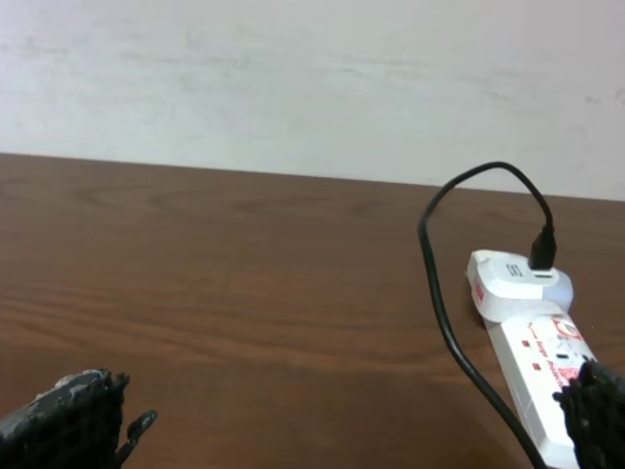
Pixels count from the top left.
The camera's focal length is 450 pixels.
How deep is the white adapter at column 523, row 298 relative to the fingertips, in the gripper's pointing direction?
~21.3 cm
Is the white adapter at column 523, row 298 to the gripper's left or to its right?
right
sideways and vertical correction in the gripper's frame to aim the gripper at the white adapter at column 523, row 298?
13.6 cm to the right / 10.0 cm down
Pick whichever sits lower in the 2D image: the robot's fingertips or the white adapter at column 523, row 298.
the robot's fingertips
